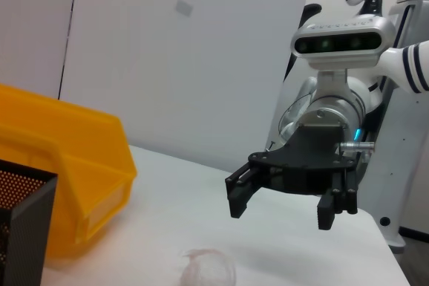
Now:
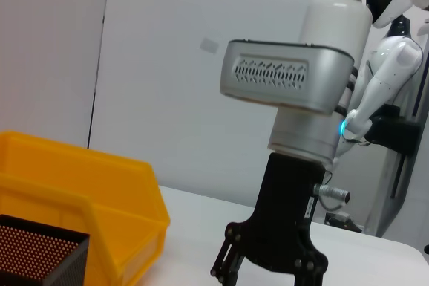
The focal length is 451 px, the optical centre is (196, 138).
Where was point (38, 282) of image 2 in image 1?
[7, 211]
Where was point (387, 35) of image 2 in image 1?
[360, 12]
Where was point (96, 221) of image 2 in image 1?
[64, 165]
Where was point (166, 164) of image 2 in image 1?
[136, 124]
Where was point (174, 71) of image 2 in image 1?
[148, 32]
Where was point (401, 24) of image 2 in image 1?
[374, 3]
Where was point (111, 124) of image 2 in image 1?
[82, 82]
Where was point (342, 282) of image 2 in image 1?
[296, 237]
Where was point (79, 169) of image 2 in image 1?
[48, 119]
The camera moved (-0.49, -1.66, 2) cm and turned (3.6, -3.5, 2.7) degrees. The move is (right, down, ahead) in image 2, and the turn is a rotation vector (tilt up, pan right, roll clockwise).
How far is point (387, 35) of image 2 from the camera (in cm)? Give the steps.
Same point in image 1: (360, 12)
Lens distortion: small
Without the rotation = (360, 12) rotated by (-3.6, 3.5, -2.7) degrees = (383, 31)
Disparity in x = 383 - 387 = -4 px, too small to triangulate
Estimated depth ~ 192.9 cm
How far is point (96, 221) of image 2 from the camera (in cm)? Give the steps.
Same point in image 1: (64, 165)
Lens distortion: small
Without the rotation = (64, 165) rotated by (-3.6, 3.5, -2.7) degrees = (95, 198)
Disparity in y = 198 - 221 = -23 px
Pixels from centre = 198 - 138 = 60 px
Depth = (focal length * move down - pixels from centre * move ahead) / disparity = (451 * (-1.66) - 60 * 2) / (-23) = (-748.66 - 120) / (-23) = -868.66 / (-23) = 37.8 cm
